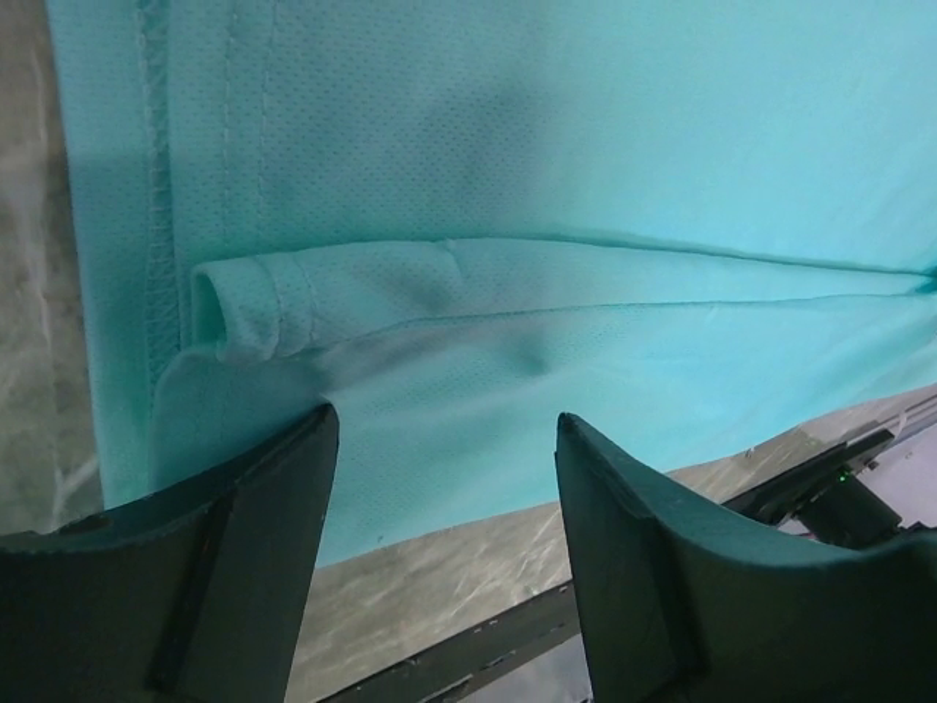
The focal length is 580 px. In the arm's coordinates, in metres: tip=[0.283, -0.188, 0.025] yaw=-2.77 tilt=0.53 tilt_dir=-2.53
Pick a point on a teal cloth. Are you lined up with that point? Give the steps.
Teal cloth: pixel (457, 220)
Where the gripper would land: (424, 395)
Error right in the picture: about 0.013 m
Error up in the picture: about 0.049 m
Picture right, in the arm's axes = (cos(yaw), sin(yaw)) = (cos(-2.77), sin(-2.77)) = (-0.932, -0.363)
Picture up, in the arm's axes = (-sin(yaw), cos(yaw)) = (0.363, -0.932)
Move = error right * picture right + error up * picture up = 0.013 * (-0.932, -0.363) + 0.049 * (0.363, -0.932) = (0.006, -0.050) m
New position = tip + move = (0.283, -0.188) + (0.006, -0.050) = (0.289, -0.238) m
Distance to move = sqrt(0.006^2 + (-0.050)^2) = 0.050 m
Lined up (within 0.02 m)? 0.050 >= 0.02, so no
